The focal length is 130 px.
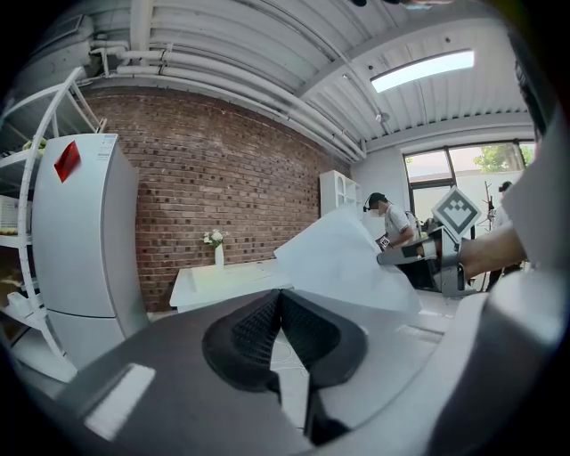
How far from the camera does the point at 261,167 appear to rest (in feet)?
4.736

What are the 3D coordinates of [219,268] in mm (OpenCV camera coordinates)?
(-550, 369, 1078)

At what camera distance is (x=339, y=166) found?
8.264 feet

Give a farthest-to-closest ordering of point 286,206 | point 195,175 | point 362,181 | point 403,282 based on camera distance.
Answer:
point 362,181 → point 286,206 → point 195,175 → point 403,282

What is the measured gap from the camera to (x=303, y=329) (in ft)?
0.256

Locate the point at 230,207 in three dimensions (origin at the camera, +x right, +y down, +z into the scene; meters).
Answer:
(-0.507, -0.185, 1.239)

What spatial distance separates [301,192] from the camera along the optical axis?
1.817 meters

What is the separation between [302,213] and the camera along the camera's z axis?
5.968 ft

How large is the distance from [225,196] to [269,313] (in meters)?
1.294

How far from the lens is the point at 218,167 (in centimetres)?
116.3

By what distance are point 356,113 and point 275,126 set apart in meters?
1.423

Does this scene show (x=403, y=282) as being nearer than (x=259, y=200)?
Yes

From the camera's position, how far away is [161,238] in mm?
877

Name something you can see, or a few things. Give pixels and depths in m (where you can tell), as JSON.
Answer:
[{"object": "brick wall", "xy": [223, 177], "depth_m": 1.192}, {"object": "refrigerator", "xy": [80, 232]}]

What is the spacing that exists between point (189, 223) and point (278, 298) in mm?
1219

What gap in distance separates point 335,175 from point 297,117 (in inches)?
36.93

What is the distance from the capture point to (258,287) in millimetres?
790

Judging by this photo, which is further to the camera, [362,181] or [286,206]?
[362,181]
